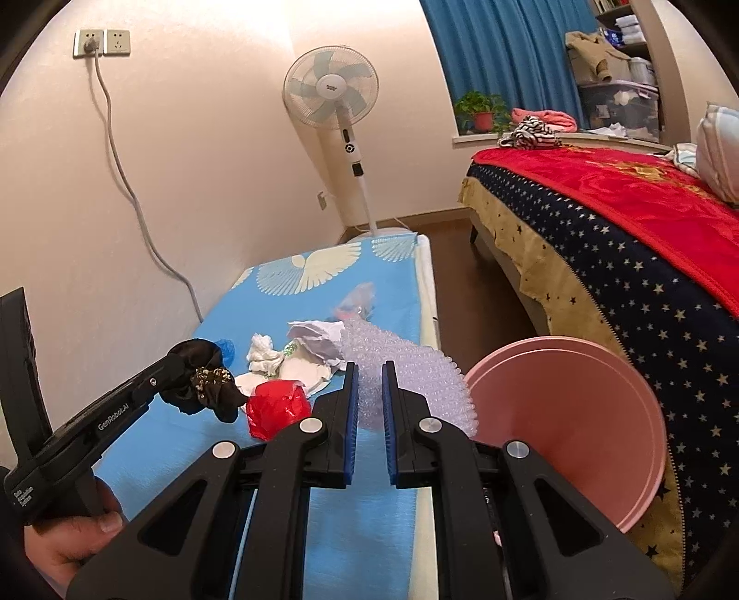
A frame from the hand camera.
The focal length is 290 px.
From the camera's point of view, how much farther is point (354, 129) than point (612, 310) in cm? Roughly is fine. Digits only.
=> 110
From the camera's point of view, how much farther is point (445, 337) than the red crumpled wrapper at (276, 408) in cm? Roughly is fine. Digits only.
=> 61
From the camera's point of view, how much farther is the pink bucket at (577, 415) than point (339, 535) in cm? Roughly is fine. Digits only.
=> 11
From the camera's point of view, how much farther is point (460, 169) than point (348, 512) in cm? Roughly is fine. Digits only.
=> 126
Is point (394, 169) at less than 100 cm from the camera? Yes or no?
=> no
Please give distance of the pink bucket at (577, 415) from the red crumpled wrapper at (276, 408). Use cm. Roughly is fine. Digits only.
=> 37
